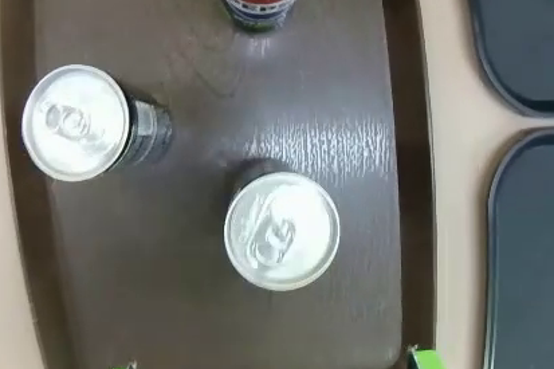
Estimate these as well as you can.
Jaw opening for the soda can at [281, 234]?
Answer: about 5.2 centimetres
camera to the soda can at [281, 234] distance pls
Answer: about 21.5 centimetres
